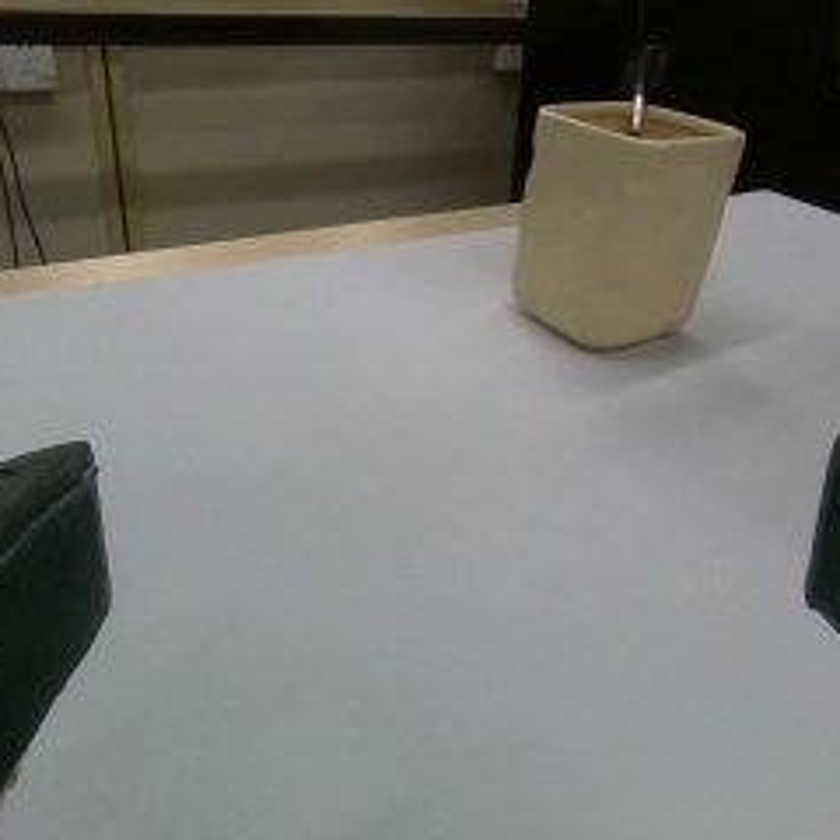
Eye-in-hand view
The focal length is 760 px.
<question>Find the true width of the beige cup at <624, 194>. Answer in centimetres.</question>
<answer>Roughly 9.6 centimetres.</answer>
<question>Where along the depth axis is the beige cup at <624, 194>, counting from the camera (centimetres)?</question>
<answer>Roughly 34.7 centimetres.</answer>
